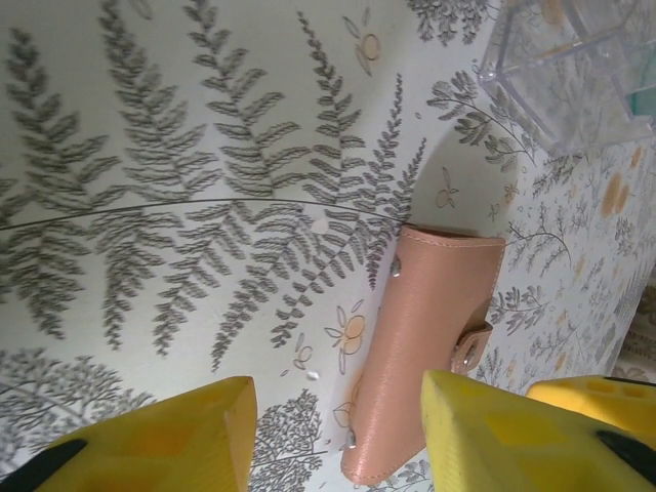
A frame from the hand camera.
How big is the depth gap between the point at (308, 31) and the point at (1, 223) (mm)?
roughly 32 millimetres
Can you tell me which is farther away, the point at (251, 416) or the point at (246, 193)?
the point at (246, 193)
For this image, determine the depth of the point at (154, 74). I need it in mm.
roughly 87 millimetres
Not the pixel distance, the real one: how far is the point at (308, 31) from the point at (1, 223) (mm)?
roughly 85 millimetres
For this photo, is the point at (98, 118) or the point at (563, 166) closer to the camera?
the point at (98, 118)
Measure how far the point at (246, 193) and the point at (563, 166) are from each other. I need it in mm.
roughly 227 millimetres
